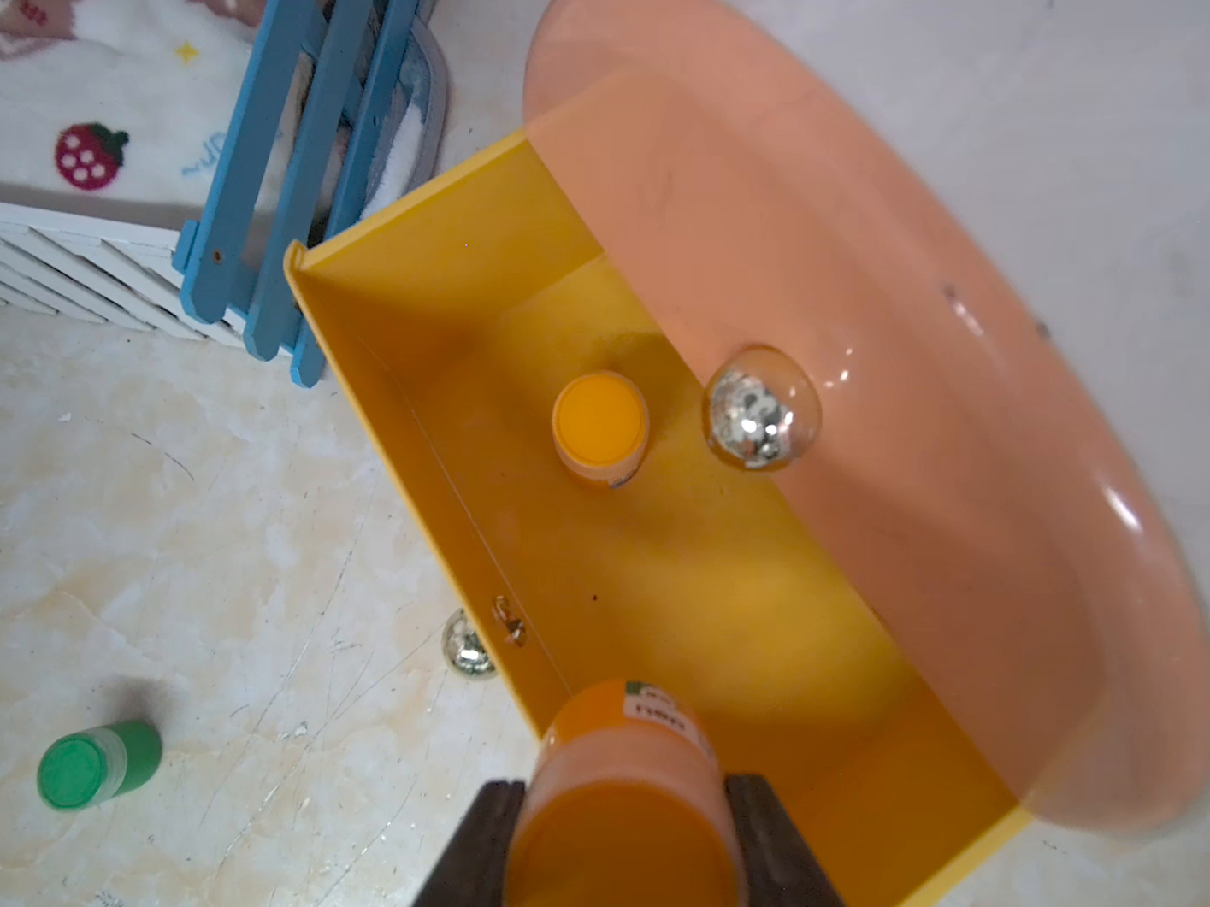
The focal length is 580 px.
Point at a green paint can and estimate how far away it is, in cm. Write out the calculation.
Location: (101, 763)
Endpoints: (88, 730), (110, 797)
Span in pixels = sqrt((110 - 88)^2 + (797 - 730)^2) = 71 px
Real span ≈ 3.2 cm
Distance = focal length * real span / span in pixels = 580 * 3.2 / 71 = 26.1 cm
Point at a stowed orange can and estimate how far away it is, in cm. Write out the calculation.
Location: (625, 892)
Endpoints: (510, 848), (739, 848)
Span in pixels = 739 - 510 = 229 px
Real span ≈ 2.8 cm
Distance = focal length * real span / span in pixels = 580 * 2.8 / 229 = 7.1 cm
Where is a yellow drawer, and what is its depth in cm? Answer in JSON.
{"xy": [466, 300], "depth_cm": 21.1}
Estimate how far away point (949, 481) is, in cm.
9.0
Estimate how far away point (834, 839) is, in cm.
17.2
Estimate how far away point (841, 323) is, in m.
0.091
